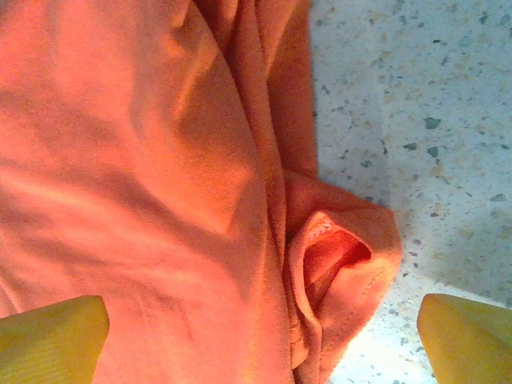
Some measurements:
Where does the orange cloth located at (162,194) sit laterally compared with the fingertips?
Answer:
Left by 3.4 cm
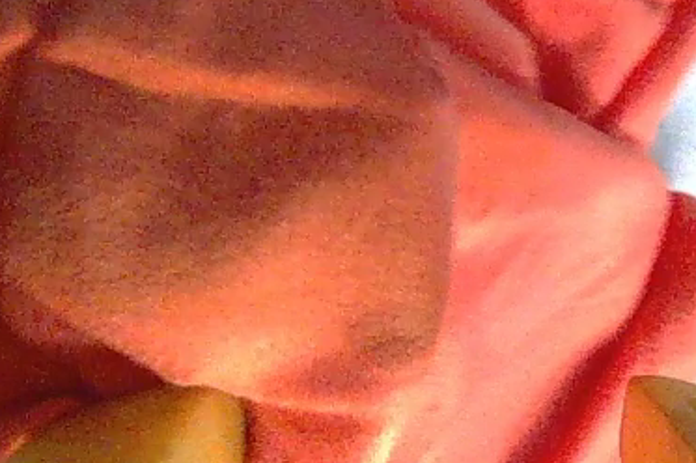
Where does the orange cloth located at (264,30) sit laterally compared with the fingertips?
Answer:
Left by 1.8 cm
